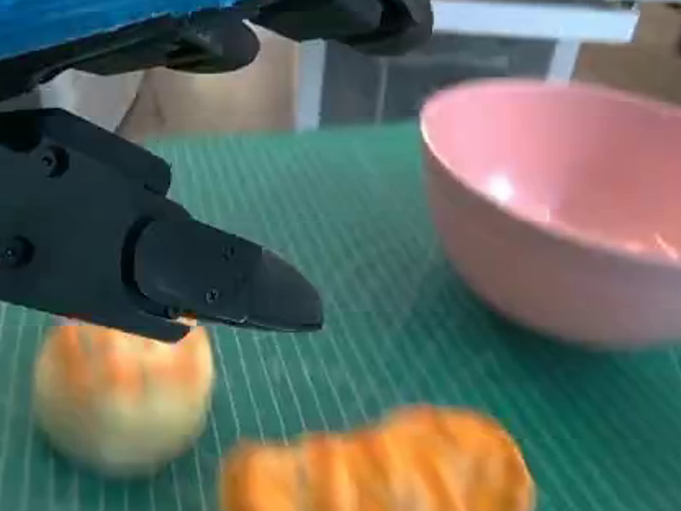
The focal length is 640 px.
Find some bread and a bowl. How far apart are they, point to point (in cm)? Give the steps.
Bread: pixel (423, 487), depth ≈ 21.6 cm
Bowl: pixel (604, 217), depth ≈ 40.4 cm
Difference across the image ≈ 17.0 cm
Depth difference = 40.4 - 21.6 = 18.8 cm
Distance = √(difference across the image² + depth difference²) = √(17.0² + 18.8²) = 25.3 cm
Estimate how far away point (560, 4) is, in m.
1.14
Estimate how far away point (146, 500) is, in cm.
24.8
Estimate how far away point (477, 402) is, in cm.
30.5
